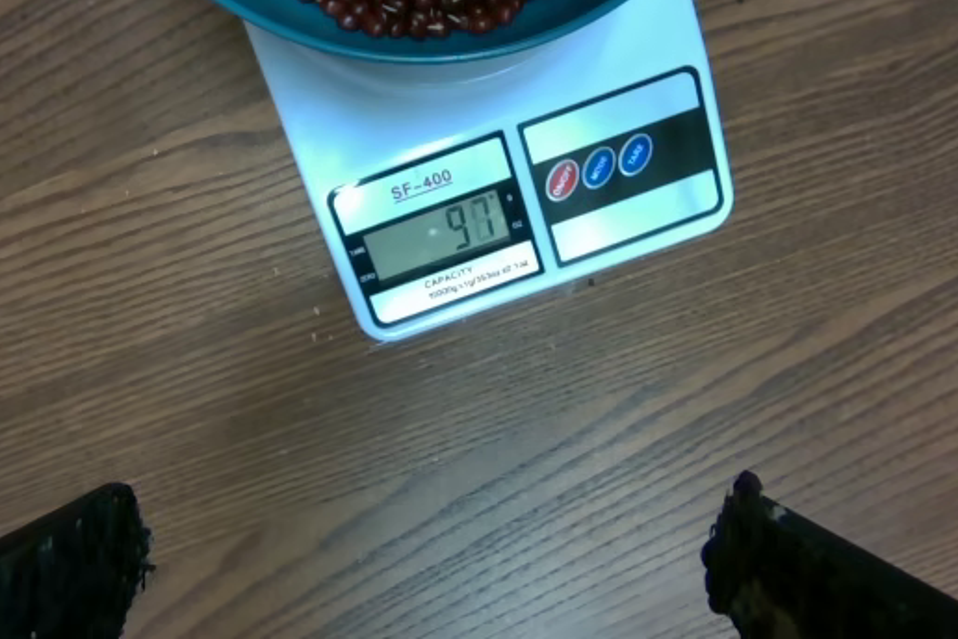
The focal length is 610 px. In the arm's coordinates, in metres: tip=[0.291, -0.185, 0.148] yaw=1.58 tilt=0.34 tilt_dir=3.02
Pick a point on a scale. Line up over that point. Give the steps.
Scale: at (509, 171)
Going straight down, the gripper lands at: (421, 342)
Gap right in the picture: about 0.032 m
Gap up in the picture: about 0.068 m
Picture right, in the arm's axes = (cos(yaw), sin(yaw)) = (cos(1.58), sin(1.58)) = (-0.009, 1.000)
Picture up, in the arm's axes = (-sin(yaw), cos(yaw)) = (-1.000, -0.009)
Move = gap right * picture right + gap up * picture up = 0.032 * (-0.009, 1.000) + 0.068 * (-1.000, -0.009) = (-0.068, 0.031) m
Goal = tip + move = (0.291, -0.185) + (-0.068, 0.031) = (0.223, -0.154) m
Distance to move = sqrt((-0.068)^2 + 0.031^2) = 0.075 m
Lined up to begin with (within 0.02 m)? 0.075 >= 0.02, so no
